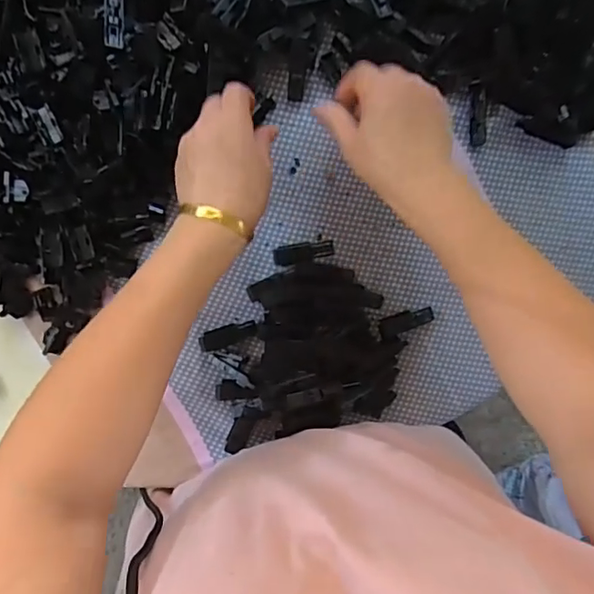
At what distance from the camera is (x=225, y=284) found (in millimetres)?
484

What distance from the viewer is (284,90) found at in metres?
0.475

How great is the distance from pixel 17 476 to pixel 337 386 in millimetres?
265

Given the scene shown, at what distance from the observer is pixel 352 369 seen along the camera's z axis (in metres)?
0.464

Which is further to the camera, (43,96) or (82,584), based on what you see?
(43,96)

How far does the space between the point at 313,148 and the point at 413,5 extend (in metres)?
0.142

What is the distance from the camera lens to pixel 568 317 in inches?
12.95

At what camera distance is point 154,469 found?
48.1 cm

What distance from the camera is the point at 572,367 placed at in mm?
317

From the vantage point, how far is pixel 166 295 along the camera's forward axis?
0.323 m

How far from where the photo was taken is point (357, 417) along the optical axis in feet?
1.594

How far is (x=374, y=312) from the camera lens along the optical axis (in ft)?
1.595

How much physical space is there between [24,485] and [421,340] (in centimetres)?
34.4

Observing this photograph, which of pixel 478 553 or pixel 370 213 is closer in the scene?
pixel 478 553

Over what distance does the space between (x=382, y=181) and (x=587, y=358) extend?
16.9cm

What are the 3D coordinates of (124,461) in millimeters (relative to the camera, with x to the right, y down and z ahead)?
(-99, 94, 303)

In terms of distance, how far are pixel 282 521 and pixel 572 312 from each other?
8.20 inches

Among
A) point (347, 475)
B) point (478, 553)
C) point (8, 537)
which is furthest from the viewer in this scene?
point (347, 475)

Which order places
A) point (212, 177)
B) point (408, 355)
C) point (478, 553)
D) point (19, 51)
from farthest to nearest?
point (408, 355), point (19, 51), point (212, 177), point (478, 553)

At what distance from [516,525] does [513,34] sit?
0.385 metres

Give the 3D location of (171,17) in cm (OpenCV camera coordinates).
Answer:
(-9.5, -20.9, 42.3)

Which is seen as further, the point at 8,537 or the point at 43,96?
the point at 43,96

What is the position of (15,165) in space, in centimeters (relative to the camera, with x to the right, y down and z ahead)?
(-22.4, -10.4, 43.3)
